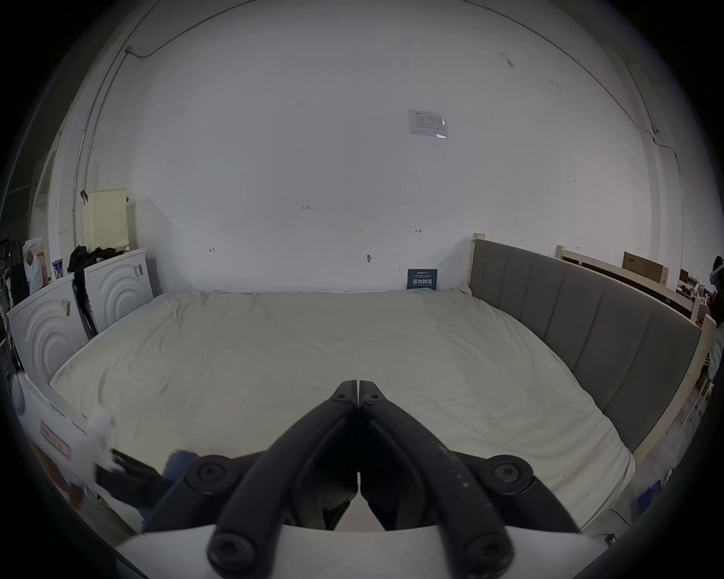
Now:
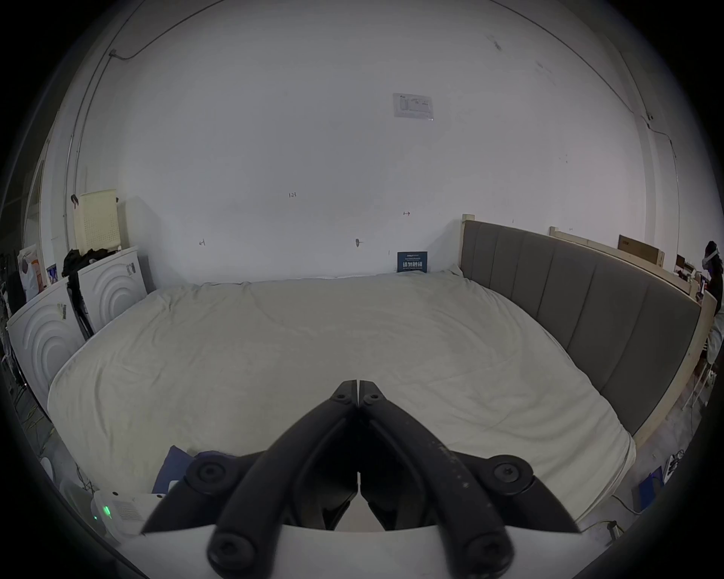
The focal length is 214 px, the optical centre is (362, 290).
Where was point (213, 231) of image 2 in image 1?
[223, 238]
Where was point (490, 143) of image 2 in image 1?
[501, 162]
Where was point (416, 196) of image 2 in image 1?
[428, 214]
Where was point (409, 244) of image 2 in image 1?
[419, 261]
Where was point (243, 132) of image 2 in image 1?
[258, 141]
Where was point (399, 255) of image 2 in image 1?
[410, 271]
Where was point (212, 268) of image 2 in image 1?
[221, 275]
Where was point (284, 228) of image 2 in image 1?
[296, 240]
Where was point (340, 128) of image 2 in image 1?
[355, 143]
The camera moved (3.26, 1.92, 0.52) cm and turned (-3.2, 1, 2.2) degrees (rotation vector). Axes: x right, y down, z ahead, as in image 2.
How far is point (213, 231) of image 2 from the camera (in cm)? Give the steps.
Same point in image 1: (223, 238)
Lens distortion: too large to triangulate
Depth ≈ 107.3 cm
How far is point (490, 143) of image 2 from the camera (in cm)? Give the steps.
Same point in image 1: (501, 162)
Lens distortion: too large to triangulate
Depth ≈ 95.2 cm
